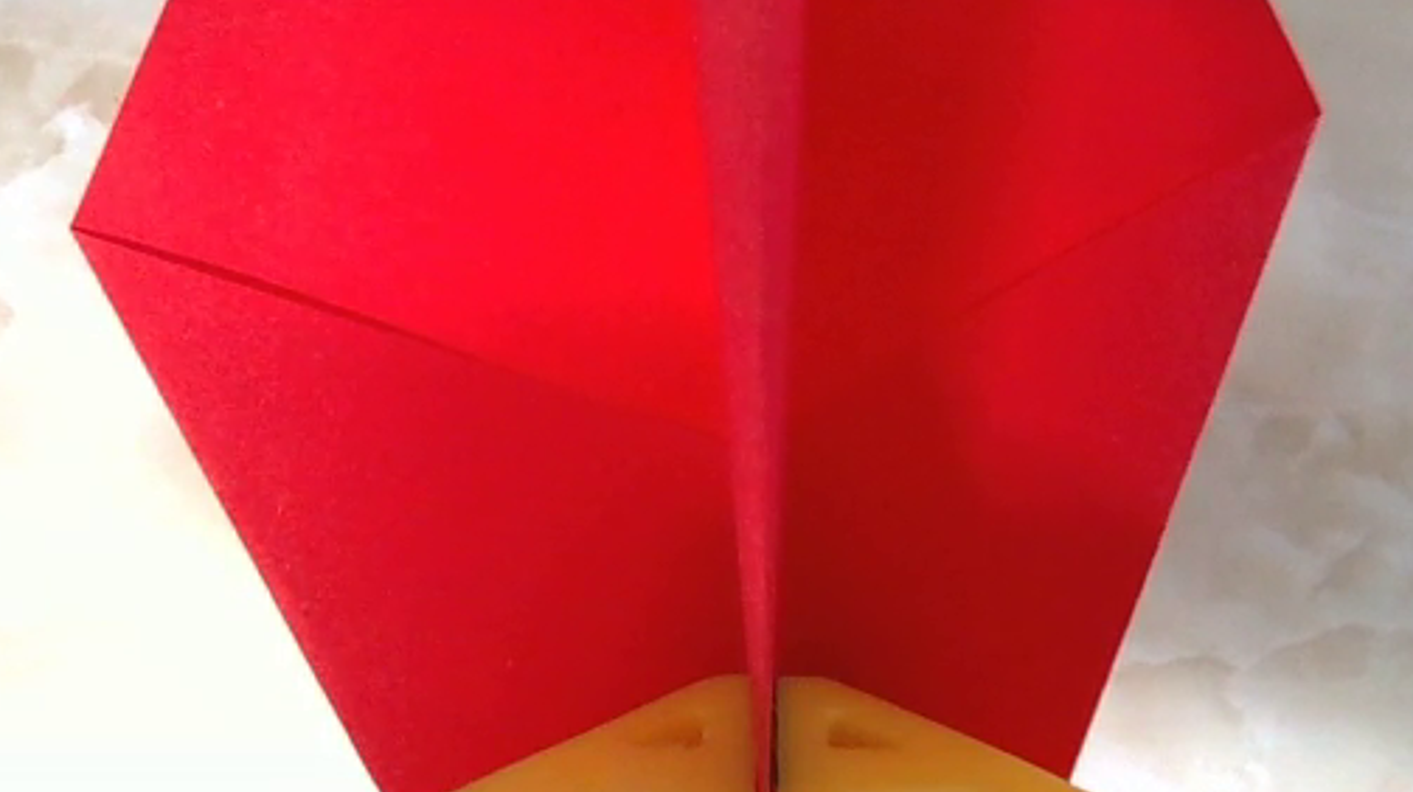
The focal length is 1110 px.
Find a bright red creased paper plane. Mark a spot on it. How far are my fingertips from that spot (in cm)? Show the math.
Where the fingertips would meet: pixel (772, 735), depth ≈ 9.3 cm
Bright red creased paper plane: pixel (686, 200), depth ≈ 9.3 cm
Forward = object depth − fingertip depth = 9.3 − 9.3 = 0.0 cm
Right of the fingertips ≈ -0.7 cm
Down from the fingertips ≈ -4.5 cm
Distance = √(forward² + right² + down²) = √(0.0² + (-0.7)² + (-4.5)²) = 4.6 cm
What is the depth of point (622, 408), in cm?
9.4
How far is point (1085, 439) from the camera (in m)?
0.103
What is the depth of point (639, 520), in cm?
9.6
